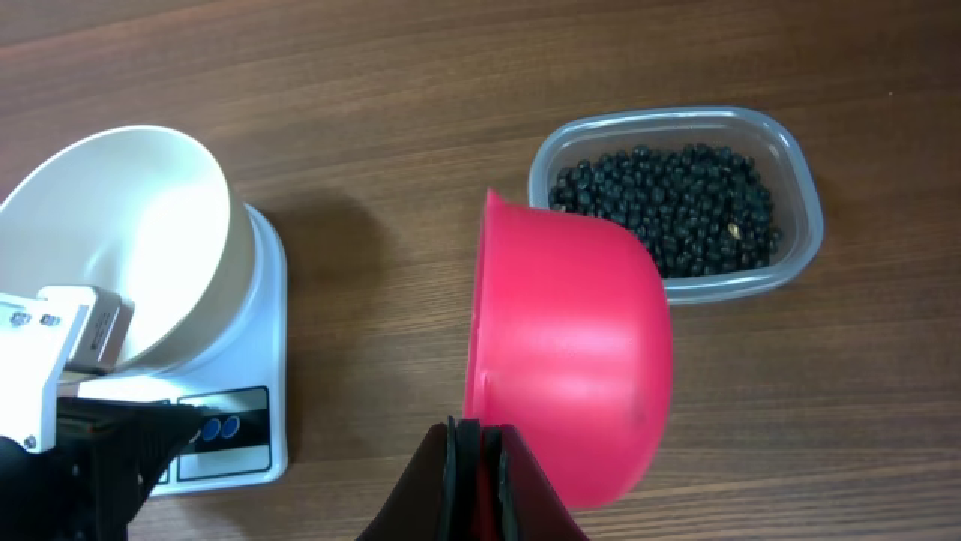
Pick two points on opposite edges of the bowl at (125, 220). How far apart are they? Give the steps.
True size ≈ 16.4 cm
Opposite edges: (35, 172), (238, 310)
Size in the image = √((238 - 35)² + (310 - 172)²) = 245 px
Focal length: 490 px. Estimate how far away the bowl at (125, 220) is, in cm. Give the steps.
Depth = focal length · true size / size in the image = 490 · 16.4 / 245 = 32.8 cm
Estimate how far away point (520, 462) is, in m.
0.075
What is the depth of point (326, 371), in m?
0.351
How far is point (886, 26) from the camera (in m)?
0.390
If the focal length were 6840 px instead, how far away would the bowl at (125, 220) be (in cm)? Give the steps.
Depth = focal length · true size / size in the image = 6840 · 16.4 / 245 = 457.9 cm
